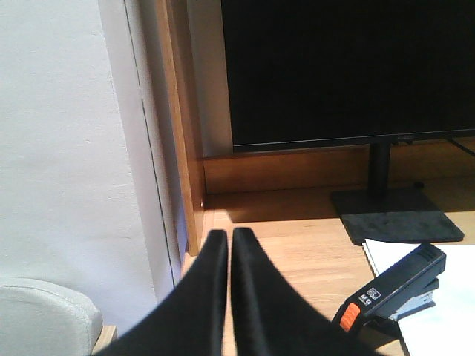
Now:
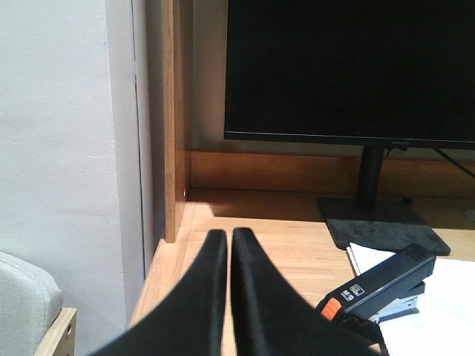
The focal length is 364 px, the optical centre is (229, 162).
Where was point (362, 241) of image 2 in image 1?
[377, 235]
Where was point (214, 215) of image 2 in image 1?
[233, 221]
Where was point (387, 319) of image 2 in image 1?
[405, 315]
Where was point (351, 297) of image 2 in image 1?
[368, 301]
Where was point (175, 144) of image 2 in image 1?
[188, 165]
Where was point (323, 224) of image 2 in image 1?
[338, 220]
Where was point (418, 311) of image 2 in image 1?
[434, 304]
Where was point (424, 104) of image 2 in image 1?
[425, 99]
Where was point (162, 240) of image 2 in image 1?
[186, 254]
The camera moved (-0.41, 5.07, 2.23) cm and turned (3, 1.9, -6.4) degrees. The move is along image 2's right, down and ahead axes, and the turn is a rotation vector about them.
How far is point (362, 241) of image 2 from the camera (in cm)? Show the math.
Match in image 1: (377, 235)
Lens distortion: small
Corrected for the turn = (377, 235) rotated by (-3, -1.9, 6.4) degrees = (355, 269)
Disparity in y = 269 - 241 = 28 px
Pixels from centre = 269 - 162 = 107 px
Depth = (focal length · move down - pixels from centre · move ahead) / disparity = (364 · 5.07 - 107 · 2.23) / 28 = (1845.48 - 238.61) / 28 = 1606.87 / 28 = 57.4 cm
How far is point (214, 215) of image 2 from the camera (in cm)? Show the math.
Match in image 1: (233, 221)
Lens distortion: small
Corrected for the turn = (233, 221) rotated by (-3, -1.9, 6.4) degrees = (213, 240)
Disparity in y = 240 - 215 = 25 px
Pixels from centre = 240 - 162 = 78 px
Depth = (focal length · move down - pixels from centre · move ahead) / disparity = (364 · 5.07 - 78 · 2.23) / 25 = (1845.48 - 173.94) / 25 = 1671.54 / 25 = 66.9 cm
